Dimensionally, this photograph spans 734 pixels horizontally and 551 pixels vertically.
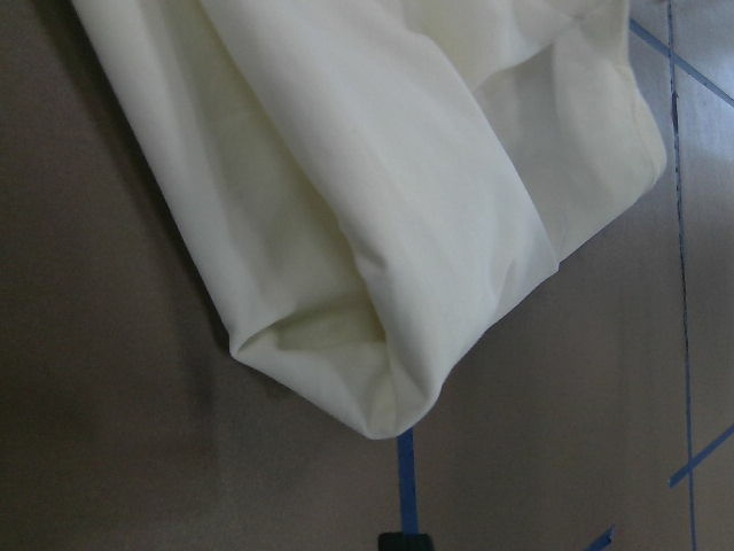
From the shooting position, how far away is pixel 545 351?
0.32 metres

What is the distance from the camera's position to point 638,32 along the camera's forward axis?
45.6cm

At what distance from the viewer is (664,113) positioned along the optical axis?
0.49 meters

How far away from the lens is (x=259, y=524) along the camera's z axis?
0.18 m

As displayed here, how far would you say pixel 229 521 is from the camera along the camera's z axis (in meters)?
0.18

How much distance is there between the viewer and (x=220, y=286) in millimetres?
169

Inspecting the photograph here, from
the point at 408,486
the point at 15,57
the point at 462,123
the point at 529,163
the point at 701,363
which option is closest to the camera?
the point at 15,57

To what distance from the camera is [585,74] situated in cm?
32.9

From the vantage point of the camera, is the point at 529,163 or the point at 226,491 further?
the point at 529,163

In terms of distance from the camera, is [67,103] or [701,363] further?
[701,363]

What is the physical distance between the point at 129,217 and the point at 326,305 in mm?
69

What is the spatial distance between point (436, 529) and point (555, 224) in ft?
0.59

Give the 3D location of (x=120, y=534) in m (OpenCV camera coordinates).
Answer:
(-0.071, 0.073, 0.153)

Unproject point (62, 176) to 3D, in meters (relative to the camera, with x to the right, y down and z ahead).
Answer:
(-0.084, -0.028, 0.146)

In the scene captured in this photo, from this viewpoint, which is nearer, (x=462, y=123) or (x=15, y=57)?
(x=15, y=57)

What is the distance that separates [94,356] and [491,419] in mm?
201

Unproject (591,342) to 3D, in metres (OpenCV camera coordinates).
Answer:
(0.153, 0.044, 0.366)

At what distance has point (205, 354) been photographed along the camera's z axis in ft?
0.57

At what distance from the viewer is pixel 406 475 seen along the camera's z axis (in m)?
0.23

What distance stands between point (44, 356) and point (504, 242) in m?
0.16

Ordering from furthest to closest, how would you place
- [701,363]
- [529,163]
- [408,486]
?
[701,363] > [529,163] > [408,486]

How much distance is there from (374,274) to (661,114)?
0.45 meters

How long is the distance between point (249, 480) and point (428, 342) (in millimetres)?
79
